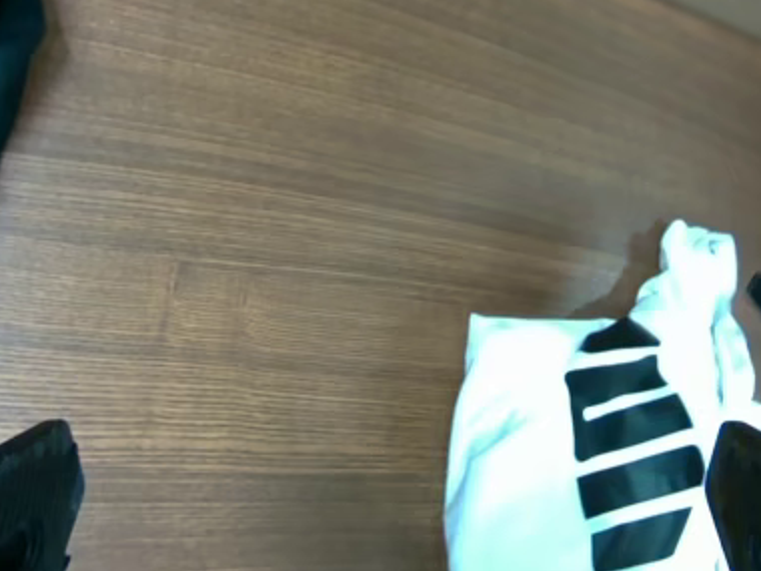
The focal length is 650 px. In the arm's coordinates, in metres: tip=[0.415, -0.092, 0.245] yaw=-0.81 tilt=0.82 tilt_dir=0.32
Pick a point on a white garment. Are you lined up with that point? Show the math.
White garment: pixel (521, 531)
Spot straight below the gripper: (178, 413)
Error right in the picture ~ 0.170 m
Error up in the picture ~ -0.058 m
Picture right, in the arm's axes = (cos(yaw), sin(yaw)) = (cos(-0.81), sin(-0.81)) = (0.689, -0.724)
Picture up, in the arm's axes = (-sin(yaw), cos(yaw)) = (0.724, 0.689)
Move = error right * picture right + error up * picture up = 0.170 * (0.689, -0.724) + (-0.058) * (0.724, 0.689) = (0.075, -0.163) m
Target = tip + move = (0.415, -0.092) + (0.075, -0.163) = (0.490, -0.255) m
Distance to move = sqrt(0.075**2 + (-0.163)**2) = 0.179 m
Lined up (within 0.02 m)? 0.179 >= 0.02, so no
